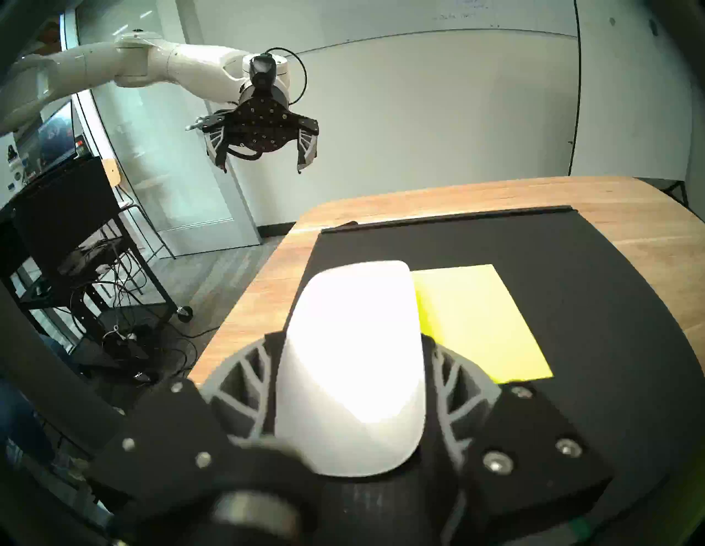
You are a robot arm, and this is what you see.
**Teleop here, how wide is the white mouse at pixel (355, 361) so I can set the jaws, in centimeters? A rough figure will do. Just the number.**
5

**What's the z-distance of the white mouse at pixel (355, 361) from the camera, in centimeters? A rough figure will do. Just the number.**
9

